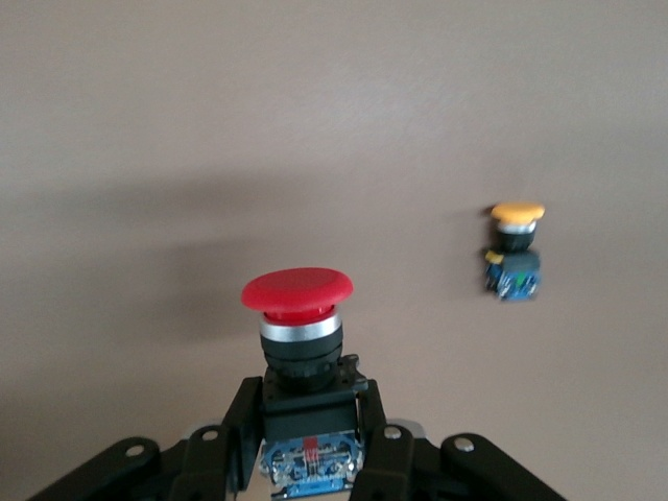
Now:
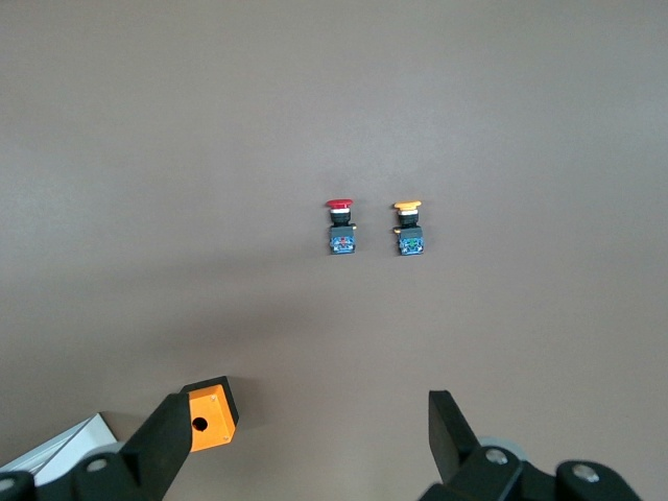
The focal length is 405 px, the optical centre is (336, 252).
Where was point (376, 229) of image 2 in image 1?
[453, 249]
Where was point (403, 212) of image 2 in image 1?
[509, 227]
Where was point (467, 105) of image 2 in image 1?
[640, 30]
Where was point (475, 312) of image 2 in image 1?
[590, 382]
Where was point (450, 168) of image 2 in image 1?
[590, 148]
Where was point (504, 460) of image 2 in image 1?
on the gripper
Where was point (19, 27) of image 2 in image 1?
out of view
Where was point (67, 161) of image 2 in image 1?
out of view
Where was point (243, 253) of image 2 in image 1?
[215, 286]
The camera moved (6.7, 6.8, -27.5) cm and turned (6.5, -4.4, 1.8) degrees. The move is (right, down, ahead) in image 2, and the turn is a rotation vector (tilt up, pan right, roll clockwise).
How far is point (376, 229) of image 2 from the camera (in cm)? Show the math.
In image 1: (453, 249)
Lens distortion: small
With the camera's turn undone = (453, 249) rotated by (-6.5, 4.4, -1.8) degrees = (489, 291)
Disparity in x = 489 - 376 = 113 px
Pixels from centre = 489 - 336 = 153 px
Depth = (focal length * move right - pixels from centre * move ahead) / disparity = (405 * 6.7 - 153 * (-27.5)) / 113 = (2713.5 - (-4207.5)) / 113 = 6921 / 113 = 61.2 cm
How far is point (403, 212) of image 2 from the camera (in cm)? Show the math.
In image 1: (509, 227)
Lens distortion: small
With the camera's turn undone = (509, 227) rotated by (-6.5, 4.4, -1.8) degrees = (547, 267)
Disparity in x = 547 - 403 = 144 px
Pixels from centre = 547 - 336 = 211 px
Depth = (focal length * move right - pixels from centre * move ahead) / disparity = (405 * 6.7 - 211 * (-27.5)) / 144 = (2713.5 - (-5802.5)) / 144 = 8516 / 144 = 59.1 cm
